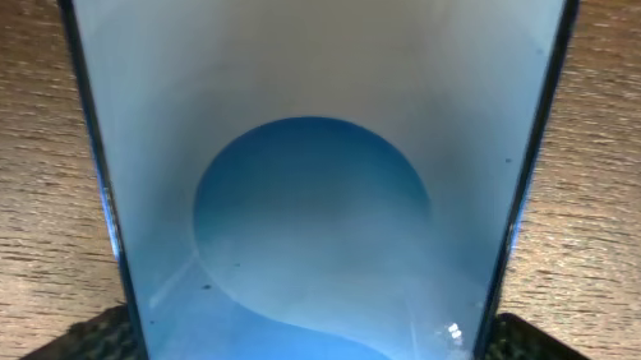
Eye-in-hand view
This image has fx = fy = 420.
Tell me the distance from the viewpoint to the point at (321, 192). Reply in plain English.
From the viewpoint of this photo, the point at (321, 192) is 7.7cm away.
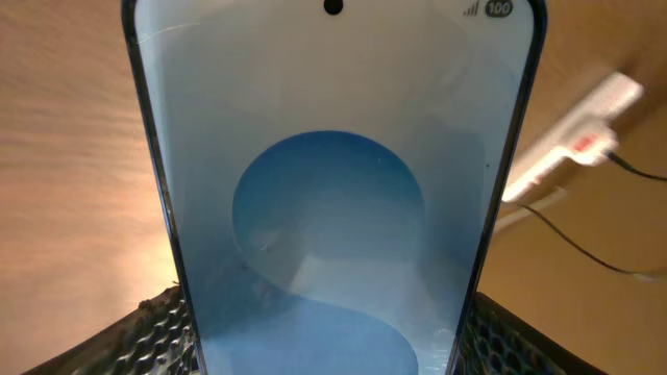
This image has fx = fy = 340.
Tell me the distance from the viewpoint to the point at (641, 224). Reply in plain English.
From the viewpoint of this photo, the point at (641, 224) is 66.0cm away.
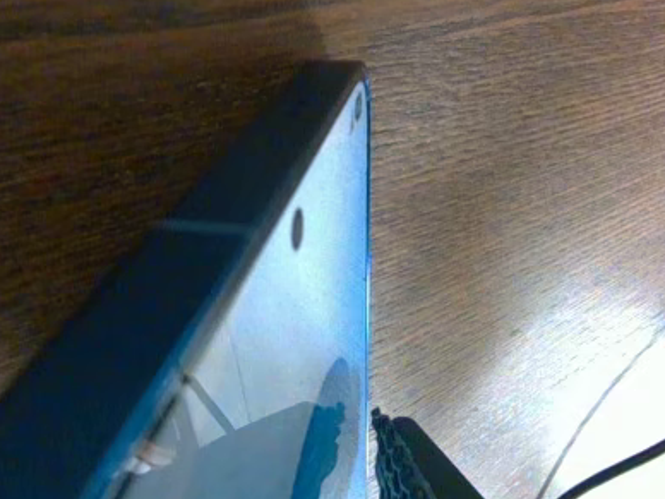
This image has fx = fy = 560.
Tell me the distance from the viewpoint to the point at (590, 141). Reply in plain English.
From the viewpoint of this photo, the point at (590, 141) is 12.9cm away.
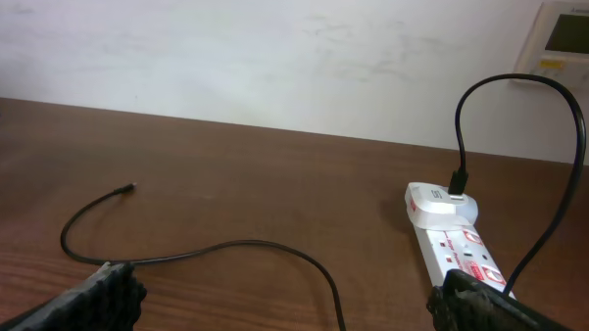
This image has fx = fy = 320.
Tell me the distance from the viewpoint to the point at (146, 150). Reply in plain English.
From the viewpoint of this photo, the point at (146, 150) is 51.2cm away.
